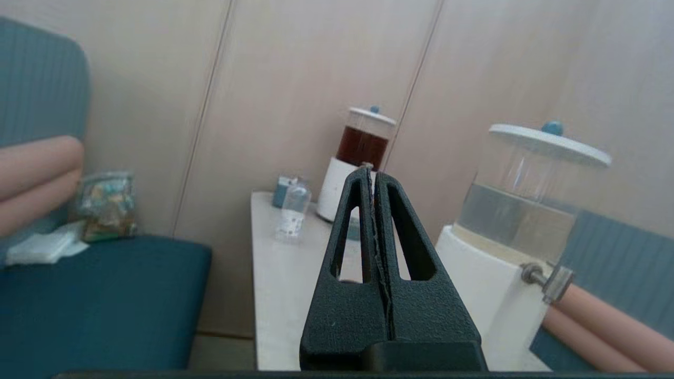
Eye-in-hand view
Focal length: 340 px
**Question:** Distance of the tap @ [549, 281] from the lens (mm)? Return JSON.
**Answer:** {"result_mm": 498}

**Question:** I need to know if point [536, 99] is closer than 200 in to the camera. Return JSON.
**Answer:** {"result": true}

